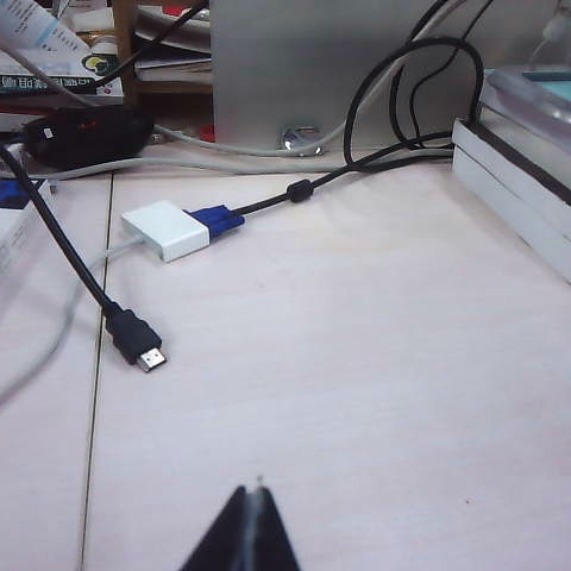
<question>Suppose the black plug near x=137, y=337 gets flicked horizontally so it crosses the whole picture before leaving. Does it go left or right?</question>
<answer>right</answer>
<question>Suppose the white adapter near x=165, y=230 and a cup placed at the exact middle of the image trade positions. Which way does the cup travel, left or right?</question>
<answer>left</answer>
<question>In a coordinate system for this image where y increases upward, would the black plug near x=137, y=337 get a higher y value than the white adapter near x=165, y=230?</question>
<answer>no</answer>
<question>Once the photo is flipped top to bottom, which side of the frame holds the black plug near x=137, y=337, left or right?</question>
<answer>left</answer>
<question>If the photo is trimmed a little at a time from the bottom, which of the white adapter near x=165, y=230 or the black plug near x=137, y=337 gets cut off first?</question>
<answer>the black plug</answer>
